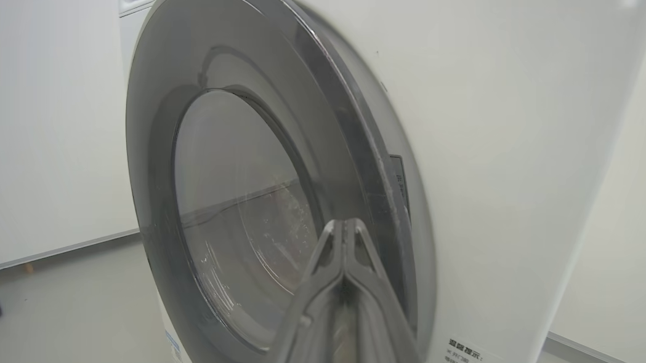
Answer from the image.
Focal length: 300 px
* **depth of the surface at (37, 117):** 0.919 meters
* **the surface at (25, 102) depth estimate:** 0.890 meters
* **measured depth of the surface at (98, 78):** 0.993 meters
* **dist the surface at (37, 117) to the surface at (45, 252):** 0.440 meters
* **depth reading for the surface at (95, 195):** 1.085 meters
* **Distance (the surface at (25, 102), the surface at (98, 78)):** 0.199 meters
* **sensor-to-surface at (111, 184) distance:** 1.108 meters
